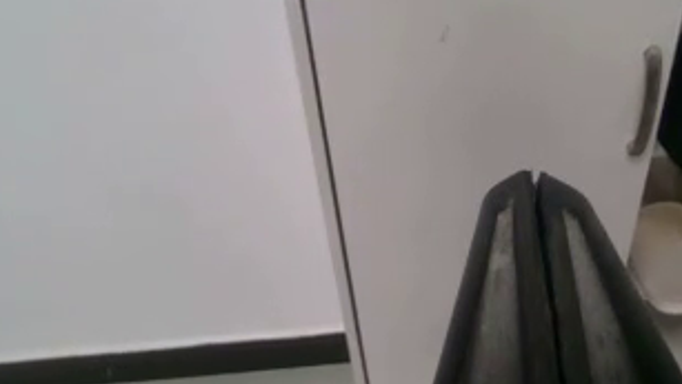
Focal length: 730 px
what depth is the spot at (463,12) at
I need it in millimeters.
The depth is 511 mm.
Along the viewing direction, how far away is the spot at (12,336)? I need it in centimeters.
It's about 127.1 cm away.
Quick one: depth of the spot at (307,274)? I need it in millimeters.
Approximately 1169 mm.
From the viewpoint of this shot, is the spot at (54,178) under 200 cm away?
yep
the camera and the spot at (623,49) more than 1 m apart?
nope
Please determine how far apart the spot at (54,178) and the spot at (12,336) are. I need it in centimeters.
They're about 36.9 cm apart.
